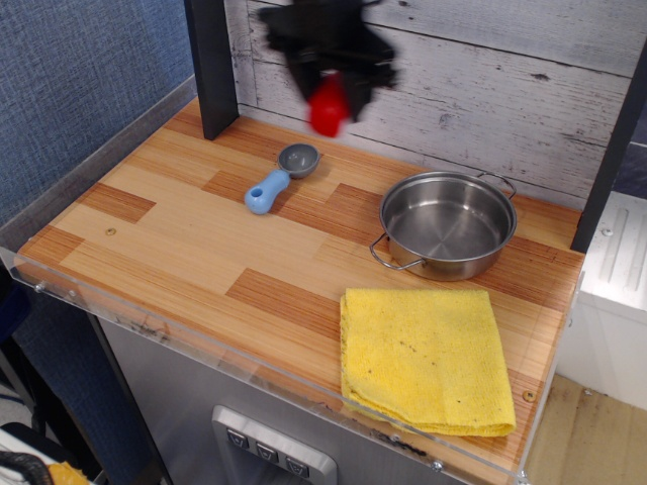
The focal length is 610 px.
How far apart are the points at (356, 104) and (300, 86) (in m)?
0.046
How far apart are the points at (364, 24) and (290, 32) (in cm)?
4.8
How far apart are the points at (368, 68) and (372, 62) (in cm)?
0.6
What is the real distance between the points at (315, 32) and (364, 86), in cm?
4.9
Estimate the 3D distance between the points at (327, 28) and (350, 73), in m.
0.034
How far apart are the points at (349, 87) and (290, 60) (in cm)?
4.6
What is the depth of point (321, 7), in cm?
35.7
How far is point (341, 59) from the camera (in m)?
0.403
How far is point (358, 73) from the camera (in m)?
0.390
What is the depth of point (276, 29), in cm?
42.1
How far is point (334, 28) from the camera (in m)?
0.373
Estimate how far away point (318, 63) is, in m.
0.415
